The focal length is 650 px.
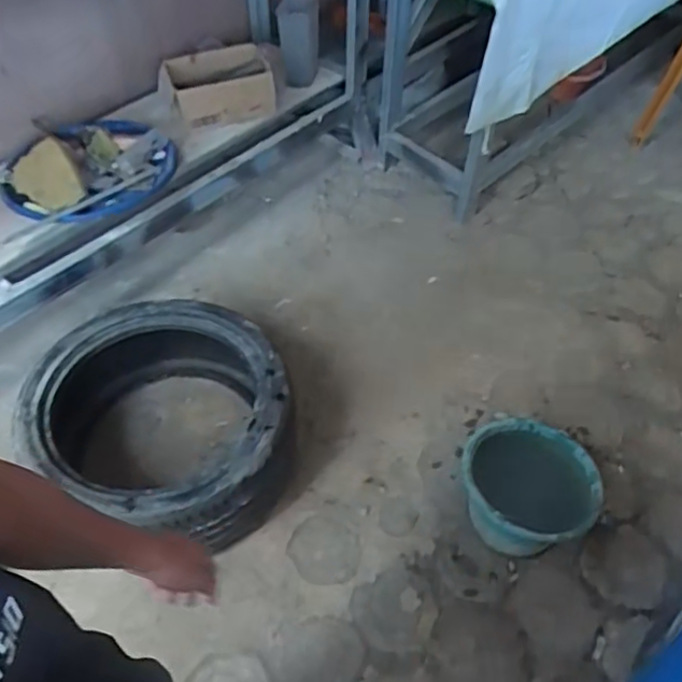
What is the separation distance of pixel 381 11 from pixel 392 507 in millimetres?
1601

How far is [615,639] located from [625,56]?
181.7cm

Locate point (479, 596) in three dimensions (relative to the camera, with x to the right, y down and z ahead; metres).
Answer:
(0.315, 0.582, 1.471)

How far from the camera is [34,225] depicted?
63.29 inches

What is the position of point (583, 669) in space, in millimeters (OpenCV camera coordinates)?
(522, 707, 1389)

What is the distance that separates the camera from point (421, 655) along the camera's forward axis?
1370 millimetres

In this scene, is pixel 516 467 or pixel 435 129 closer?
pixel 516 467

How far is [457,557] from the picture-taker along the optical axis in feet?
4.975

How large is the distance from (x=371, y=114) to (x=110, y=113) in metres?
0.877

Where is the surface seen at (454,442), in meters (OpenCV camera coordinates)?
(0.297, 0.266, 1.690)

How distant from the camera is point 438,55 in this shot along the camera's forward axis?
80.57 inches

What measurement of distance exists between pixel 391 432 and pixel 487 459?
33.6cm

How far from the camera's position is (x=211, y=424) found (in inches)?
69.10

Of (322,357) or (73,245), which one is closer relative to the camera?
(73,245)

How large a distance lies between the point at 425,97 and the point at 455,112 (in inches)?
5.74

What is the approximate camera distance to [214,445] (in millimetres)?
1741

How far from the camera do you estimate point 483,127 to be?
1706 mm

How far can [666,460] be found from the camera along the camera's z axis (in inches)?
66.82

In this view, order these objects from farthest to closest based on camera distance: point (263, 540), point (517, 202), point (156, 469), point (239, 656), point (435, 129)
point (517, 202)
point (435, 129)
point (156, 469)
point (263, 540)
point (239, 656)

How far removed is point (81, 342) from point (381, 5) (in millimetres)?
1423

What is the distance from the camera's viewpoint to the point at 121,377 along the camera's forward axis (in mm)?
1799

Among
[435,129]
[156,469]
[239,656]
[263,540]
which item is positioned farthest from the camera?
[435,129]

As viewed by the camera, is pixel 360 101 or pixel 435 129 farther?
pixel 360 101
